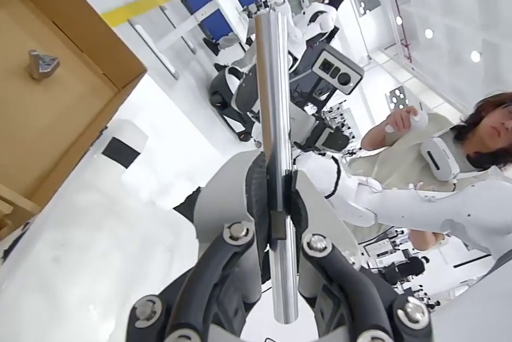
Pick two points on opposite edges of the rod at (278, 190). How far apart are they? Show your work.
True size ≈ 15.2 cm
Opposite edges: (270, 10), (284, 324)
Size in pixels = √((284 - 270)² + (324 - 10)²) = 314 px
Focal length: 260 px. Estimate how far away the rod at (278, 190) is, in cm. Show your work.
Depth = focal length · true size / size in pixels = 260 · 15.2 / 314 = 12.6 cm
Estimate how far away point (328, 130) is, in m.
0.31
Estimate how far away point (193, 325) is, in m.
0.06
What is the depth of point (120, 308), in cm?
28.6
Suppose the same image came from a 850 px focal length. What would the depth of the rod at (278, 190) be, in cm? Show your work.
Depth = focal length · true size / size in pixels = 850 · 15.2 / 314 = 41.1 cm
